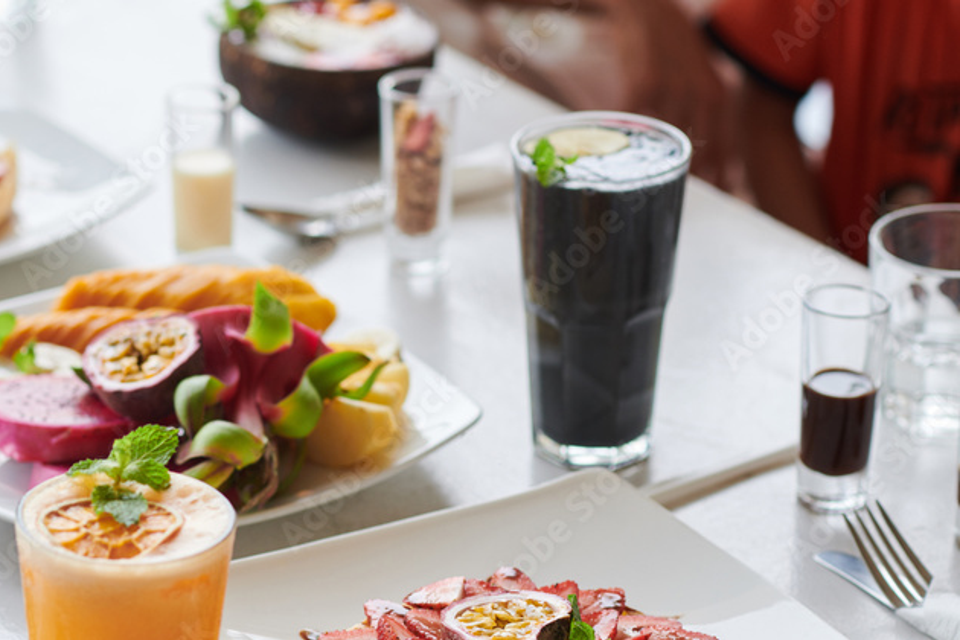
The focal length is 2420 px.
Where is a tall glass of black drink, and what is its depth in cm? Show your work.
Location: (596, 278)
Edge pixels: (590, 464), (602, 113)
Size in pixels = sqrt((602 - 590)^2 + (464 - 113)^2) = 351 px
Real size ≈ 16.3 cm
Depth = focal length * real size / size in pixels = 2420 * 16.3 / 351 = 112.4 cm
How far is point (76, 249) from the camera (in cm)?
140.5
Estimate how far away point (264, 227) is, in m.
1.439
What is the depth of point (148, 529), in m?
0.847
